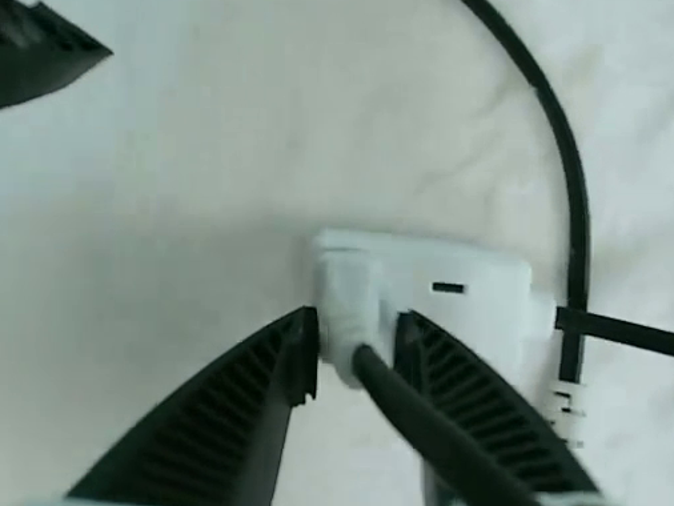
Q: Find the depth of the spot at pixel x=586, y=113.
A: 5.5 inches
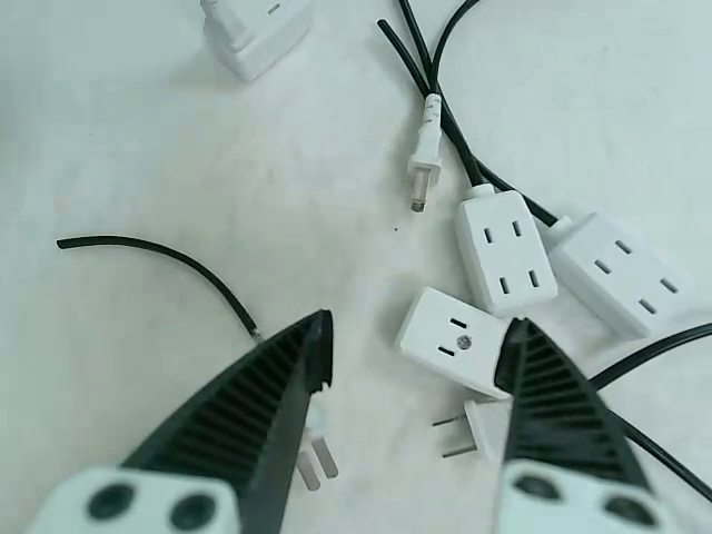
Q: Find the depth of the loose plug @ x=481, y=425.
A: 7.6 inches
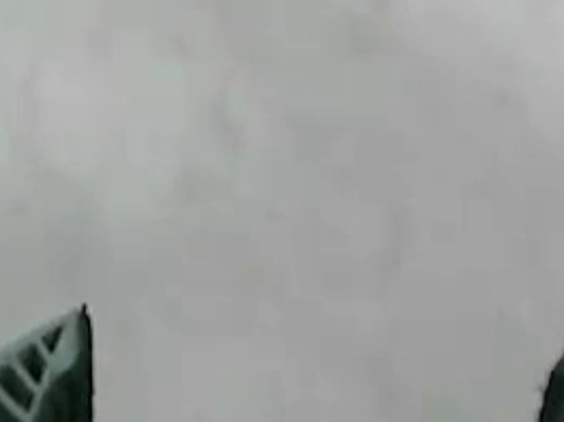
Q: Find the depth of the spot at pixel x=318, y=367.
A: 6.7 inches
